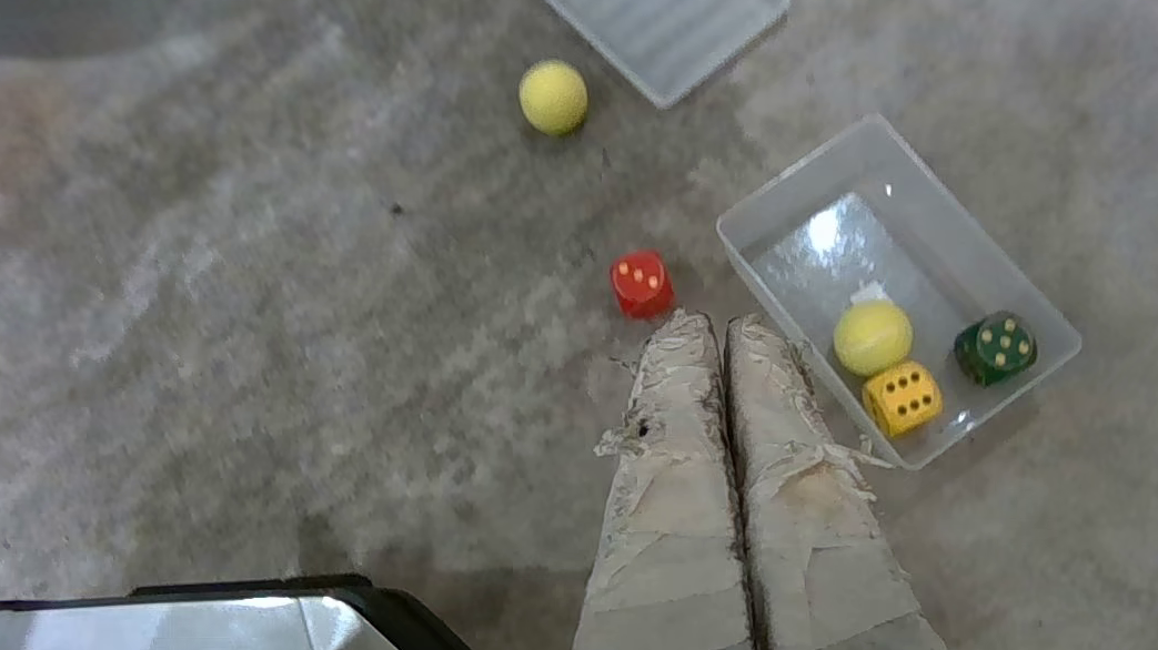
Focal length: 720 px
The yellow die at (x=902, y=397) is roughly 5.9 cm across.
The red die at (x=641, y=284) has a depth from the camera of 62.6 cm.
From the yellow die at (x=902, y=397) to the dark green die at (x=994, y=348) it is 8.8 cm.
